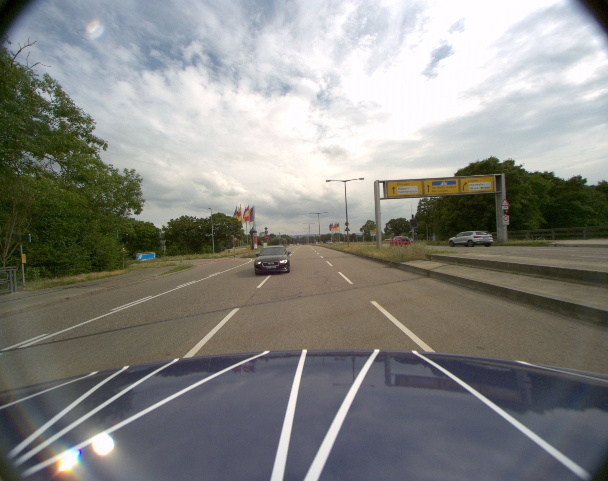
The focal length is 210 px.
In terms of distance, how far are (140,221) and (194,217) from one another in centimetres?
1295

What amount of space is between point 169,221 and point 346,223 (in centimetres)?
5324

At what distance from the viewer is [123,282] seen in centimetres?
1172

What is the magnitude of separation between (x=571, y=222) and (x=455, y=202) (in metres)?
19.9

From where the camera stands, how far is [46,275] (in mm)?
11026

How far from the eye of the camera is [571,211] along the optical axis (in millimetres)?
34984

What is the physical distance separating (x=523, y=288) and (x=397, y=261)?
19.9ft

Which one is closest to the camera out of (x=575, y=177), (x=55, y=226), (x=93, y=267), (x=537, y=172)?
(x=55, y=226)

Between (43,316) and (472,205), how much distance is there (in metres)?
39.3

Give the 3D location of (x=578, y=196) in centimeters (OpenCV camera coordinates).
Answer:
(4387, -738, 3427)

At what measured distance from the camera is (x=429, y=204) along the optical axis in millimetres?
52994

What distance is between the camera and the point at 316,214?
66513 mm

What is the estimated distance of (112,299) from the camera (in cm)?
798

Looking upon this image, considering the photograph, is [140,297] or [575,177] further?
[575,177]

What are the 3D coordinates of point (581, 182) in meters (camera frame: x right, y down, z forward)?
(44.45, -9.68, 34.33)

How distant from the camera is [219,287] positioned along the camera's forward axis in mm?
8860

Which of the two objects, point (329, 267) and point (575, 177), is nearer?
point (329, 267)

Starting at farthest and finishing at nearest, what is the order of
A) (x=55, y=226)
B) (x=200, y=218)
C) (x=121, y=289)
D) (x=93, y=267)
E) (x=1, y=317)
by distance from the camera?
(x=200, y=218) → (x=93, y=267) → (x=55, y=226) → (x=121, y=289) → (x=1, y=317)

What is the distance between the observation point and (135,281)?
38.1 feet

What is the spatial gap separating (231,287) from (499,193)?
2685cm

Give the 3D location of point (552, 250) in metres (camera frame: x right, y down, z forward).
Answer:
(17.51, 0.54, 15.09)

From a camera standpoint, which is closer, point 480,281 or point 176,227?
point 480,281

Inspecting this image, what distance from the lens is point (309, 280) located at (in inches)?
393
